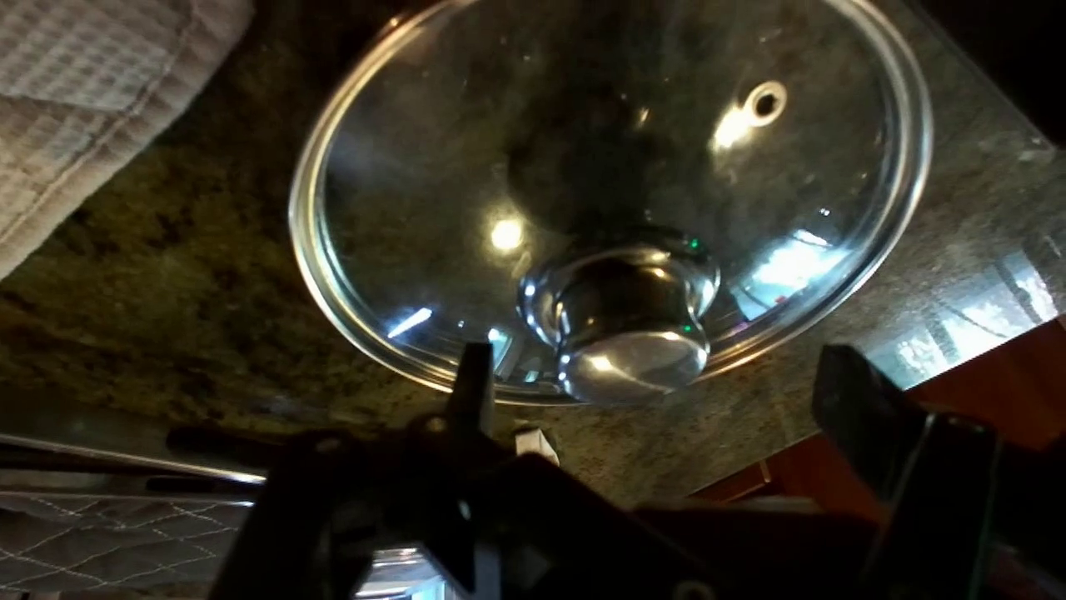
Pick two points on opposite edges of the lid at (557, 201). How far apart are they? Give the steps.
Actual size ≈ 18.9 cm
Edge pixels: (291, 201), (915, 201)
Size in the image = 915 − 291 = 624 px
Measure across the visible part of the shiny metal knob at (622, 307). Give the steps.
Actual size ≈ 4.6 cm
Edge pixels: (612, 248), (639, 401)
Size in the image = √((639 − 612)² + (401 − 248)²) = 155 px
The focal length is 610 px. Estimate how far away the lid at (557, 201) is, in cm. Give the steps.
Depth = focal length × actual size / size in the image = 610 × 18.9 / 624 = 18.5 cm
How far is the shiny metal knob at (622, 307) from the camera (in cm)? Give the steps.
Depth = focal length × actual size / size in the image = 610 × 4.6 / 155 = 18.1 cm
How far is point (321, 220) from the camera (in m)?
0.189
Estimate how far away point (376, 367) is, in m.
0.264
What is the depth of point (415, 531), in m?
0.116
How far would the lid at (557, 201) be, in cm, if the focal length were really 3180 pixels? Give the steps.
Depth = focal length × actual size / size in the image = 3180 × 18.9 / 624 = 96.3 cm
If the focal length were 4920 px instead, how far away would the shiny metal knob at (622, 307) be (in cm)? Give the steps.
Depth = focal length × actual size / size in the image = 4920 × 4.6 / 155 = 146.0 cm
